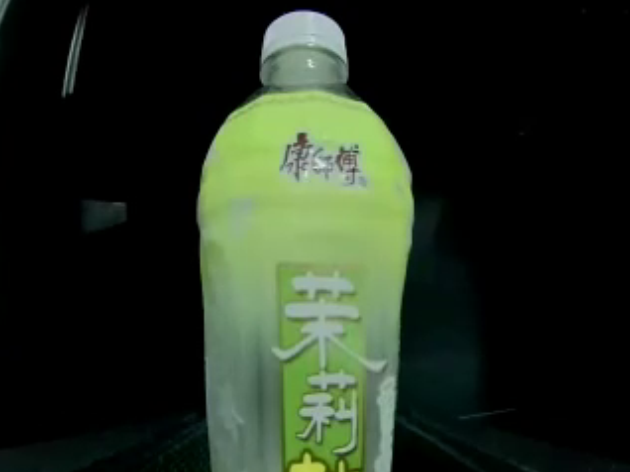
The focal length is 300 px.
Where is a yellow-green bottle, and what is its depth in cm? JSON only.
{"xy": [306, 207], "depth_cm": 6.4}
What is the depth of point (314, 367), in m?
0.061
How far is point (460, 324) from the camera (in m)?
0.317
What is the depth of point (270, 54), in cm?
9.0
